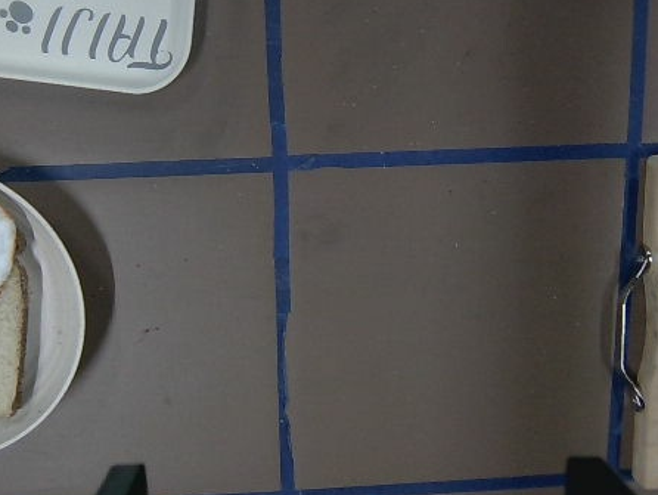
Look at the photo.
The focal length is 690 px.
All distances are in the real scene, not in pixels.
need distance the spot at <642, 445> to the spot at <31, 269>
Approx. 0.438 metres
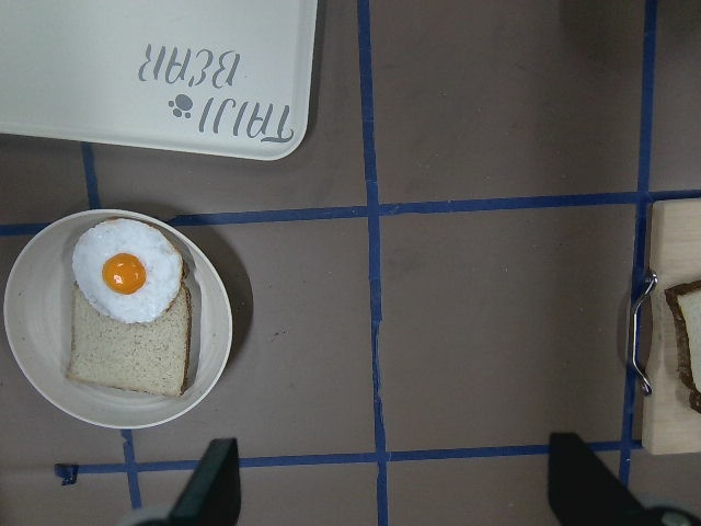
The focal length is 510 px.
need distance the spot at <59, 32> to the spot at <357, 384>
Approx. 0.397 metres
